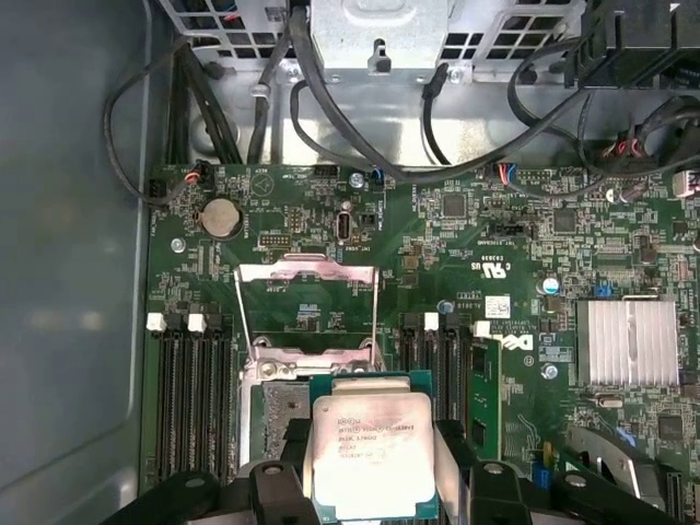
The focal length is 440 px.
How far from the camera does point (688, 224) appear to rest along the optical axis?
8.89 inches

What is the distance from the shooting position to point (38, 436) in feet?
0.512

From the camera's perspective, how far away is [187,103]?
25.1cm

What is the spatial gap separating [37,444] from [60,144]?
0.112m

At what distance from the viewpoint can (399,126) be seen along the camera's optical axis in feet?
0.809

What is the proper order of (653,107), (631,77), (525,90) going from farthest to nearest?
1. (525,90)
2. (653,107)
3. (631,77)

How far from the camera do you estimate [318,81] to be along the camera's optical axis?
167 mm

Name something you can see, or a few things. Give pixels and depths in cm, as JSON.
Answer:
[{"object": "cpu cover", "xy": [307, 299], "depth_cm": 22.8}, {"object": "finned heat sink", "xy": [626, 342], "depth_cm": 21.3}]

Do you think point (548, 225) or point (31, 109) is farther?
point (548, 225)

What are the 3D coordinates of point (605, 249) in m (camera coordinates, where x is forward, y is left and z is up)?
(0.226, -0.135, 0.009)

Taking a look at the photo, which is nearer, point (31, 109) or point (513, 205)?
point (31, 109)

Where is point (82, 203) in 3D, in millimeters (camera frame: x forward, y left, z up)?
(180, 111, 27)

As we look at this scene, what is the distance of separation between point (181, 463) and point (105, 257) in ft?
0.361

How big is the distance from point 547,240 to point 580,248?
18 mm

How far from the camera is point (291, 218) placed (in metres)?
0.231

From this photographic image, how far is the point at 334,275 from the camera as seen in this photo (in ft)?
0.746

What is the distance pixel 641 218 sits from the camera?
227 millimetres

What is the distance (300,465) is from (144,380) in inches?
5.53
